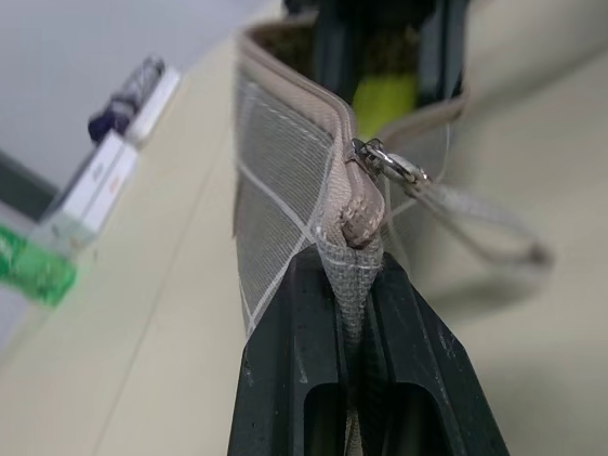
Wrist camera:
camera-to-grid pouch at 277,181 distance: 13 cm
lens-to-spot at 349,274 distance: 7 cm
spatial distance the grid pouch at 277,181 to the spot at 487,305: 7 cm
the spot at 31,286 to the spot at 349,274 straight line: 51 cm
